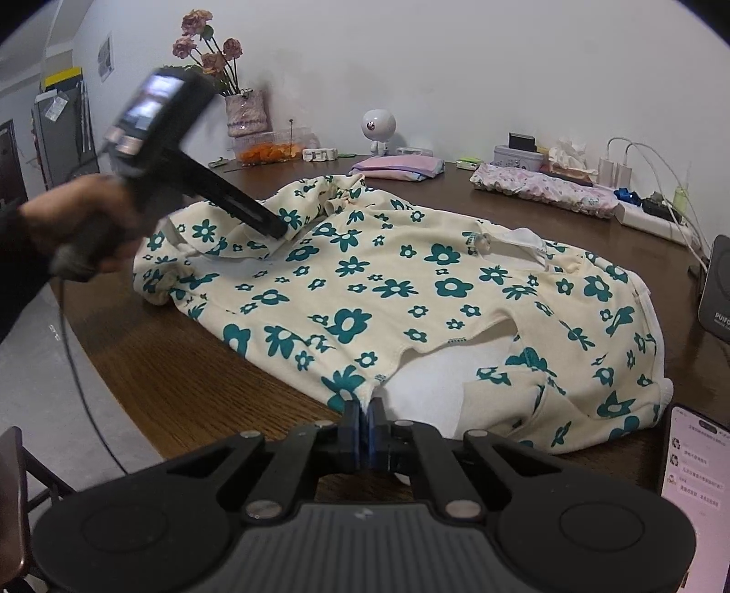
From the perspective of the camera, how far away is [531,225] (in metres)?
0.371

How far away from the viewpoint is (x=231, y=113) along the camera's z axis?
0.815 meters

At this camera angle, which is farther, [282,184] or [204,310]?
[282,184]

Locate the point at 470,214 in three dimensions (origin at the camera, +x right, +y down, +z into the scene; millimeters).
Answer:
(137, -150, 404)

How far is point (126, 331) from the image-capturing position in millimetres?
248

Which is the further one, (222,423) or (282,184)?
(282,184)

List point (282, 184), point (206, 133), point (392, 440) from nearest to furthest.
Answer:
point (392, 440)
point (282, 184)
point (206, 133)

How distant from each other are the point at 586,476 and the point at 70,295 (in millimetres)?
517

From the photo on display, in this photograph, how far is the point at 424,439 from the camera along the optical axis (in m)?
0.089

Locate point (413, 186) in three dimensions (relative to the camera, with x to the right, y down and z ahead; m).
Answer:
(0.084, -0.236, 0.518)

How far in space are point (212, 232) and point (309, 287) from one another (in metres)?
0.136

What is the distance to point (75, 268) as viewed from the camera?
0.204m

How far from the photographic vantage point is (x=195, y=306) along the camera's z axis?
249 mm

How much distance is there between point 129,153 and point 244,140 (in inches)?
32.75

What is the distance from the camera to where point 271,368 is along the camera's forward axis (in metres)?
0.188

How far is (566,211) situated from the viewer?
41.7 centimetres

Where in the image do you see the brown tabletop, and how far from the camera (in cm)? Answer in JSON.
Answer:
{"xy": [173, 373], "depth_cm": 20.3}

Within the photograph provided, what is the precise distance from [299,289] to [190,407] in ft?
0.388
